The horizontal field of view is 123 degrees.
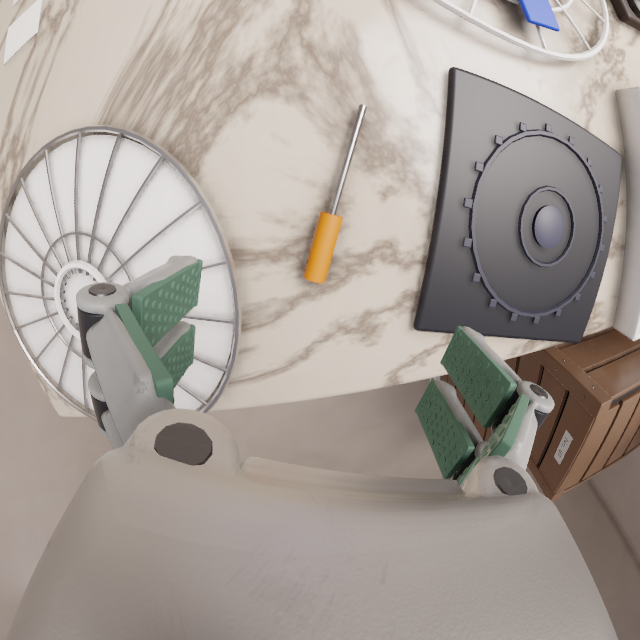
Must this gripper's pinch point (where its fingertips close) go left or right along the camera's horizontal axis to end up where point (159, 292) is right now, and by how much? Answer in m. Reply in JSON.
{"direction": "left", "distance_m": 0.049}

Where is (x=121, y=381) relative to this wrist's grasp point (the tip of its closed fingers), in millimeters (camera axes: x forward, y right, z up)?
(-81, -39, -1)

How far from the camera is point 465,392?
0.352ft

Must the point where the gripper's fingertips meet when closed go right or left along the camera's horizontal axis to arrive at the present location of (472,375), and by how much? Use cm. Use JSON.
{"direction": "right", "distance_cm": 5.9}

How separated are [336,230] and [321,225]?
0.01m

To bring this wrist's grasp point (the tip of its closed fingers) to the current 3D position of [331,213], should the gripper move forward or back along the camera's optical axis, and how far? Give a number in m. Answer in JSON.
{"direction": "forward", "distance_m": 0.131}

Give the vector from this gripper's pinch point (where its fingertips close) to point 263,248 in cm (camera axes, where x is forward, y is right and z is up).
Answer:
(15.8, -5.7, 8.2)

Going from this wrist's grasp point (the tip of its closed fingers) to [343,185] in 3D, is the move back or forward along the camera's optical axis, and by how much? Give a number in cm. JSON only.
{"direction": "forward", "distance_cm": 12.2}

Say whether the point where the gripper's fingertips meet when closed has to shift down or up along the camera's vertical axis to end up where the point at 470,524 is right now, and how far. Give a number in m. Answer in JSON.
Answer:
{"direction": "down", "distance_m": 0.018}

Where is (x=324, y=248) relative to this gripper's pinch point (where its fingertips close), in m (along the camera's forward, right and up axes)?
(0.138, 0.003, 0.076)

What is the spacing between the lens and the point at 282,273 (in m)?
0.30

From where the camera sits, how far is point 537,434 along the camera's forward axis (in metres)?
0.44

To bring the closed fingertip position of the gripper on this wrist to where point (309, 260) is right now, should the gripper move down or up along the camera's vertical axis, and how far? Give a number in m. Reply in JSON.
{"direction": "up", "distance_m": 0.067}

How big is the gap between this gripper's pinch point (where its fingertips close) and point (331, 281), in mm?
181

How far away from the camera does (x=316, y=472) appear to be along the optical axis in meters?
0.04

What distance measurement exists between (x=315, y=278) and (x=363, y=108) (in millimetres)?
168

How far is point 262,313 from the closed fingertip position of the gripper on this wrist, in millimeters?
198

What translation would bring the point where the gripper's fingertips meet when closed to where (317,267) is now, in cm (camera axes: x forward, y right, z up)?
(14.5, -0.3, 6.0)

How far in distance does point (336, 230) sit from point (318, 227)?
1.7 cm

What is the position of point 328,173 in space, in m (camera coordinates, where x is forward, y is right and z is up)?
(0.258, 0.008, 0.138)
